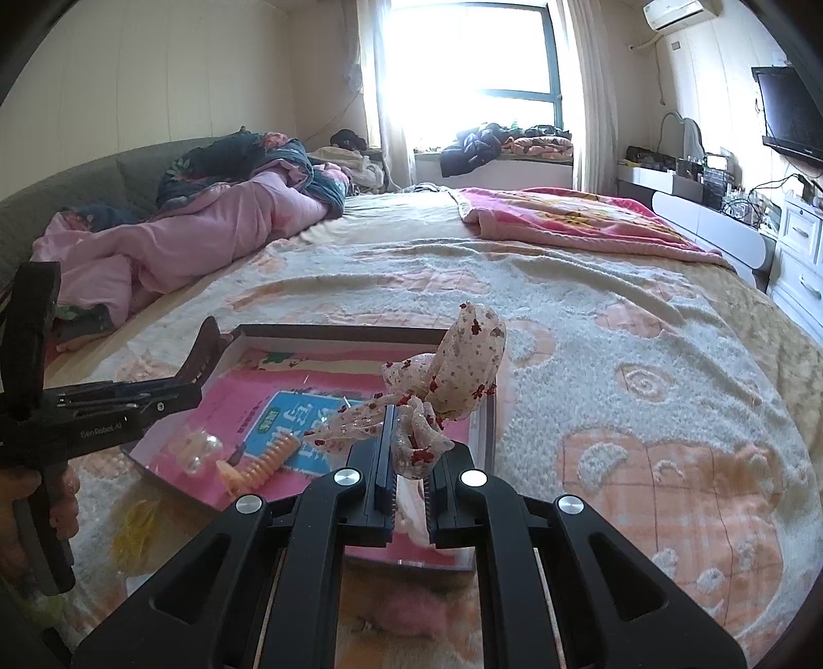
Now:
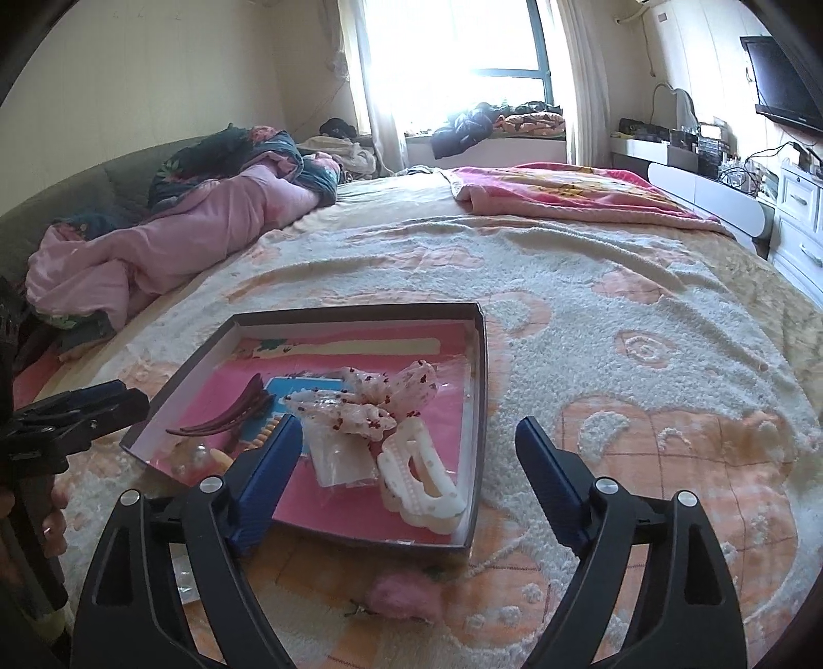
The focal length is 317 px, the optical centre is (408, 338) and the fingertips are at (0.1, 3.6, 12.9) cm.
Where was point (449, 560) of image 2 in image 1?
[456, 581]
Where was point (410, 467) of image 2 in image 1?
[421, 491]
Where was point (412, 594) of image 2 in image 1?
[420, 612]
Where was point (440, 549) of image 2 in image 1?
[448, 571]
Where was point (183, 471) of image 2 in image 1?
[186, 480]
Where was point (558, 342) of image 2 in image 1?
[561, 373]
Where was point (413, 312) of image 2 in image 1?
[421, 336]
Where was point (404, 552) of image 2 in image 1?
[412, 573]
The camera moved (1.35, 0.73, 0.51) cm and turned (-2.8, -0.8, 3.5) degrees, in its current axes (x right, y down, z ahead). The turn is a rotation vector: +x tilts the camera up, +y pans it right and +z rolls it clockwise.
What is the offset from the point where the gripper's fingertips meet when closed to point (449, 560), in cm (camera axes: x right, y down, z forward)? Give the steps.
Same point in image 1: (456, 581)
Lens distortion: too large to triangulate
Depth ≈ 12.7 cm
Right of the camera ≈ 2.1 cm
Down from the camera ≈ 10.9 cm
From the fingertips = (right, down, depth) - fingertips = (2.1, 10.9, 12.7) - (0.1, 3.6, 12.9) = (2.0, 7.3, -0.2) cm
If I closed now, would that point be between the fingertips? no
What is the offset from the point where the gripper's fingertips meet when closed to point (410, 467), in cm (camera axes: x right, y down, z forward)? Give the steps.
Same point in image 1: (421, 491)
Lens distortion: too large to triangulate
Depth ≈ 17.3 cm
Right of the camera ≈ 0.1 cm
Down from the camera ≈ 7.5 cm
From the fingertips = (right, down, depth) - fingertips = (0.1, 7.5, 17.3) - (0.1, 3.6, 12.9) = (0.0, 3.9, 4.4) cm
If I closed now, would that point be between the fingertips? no
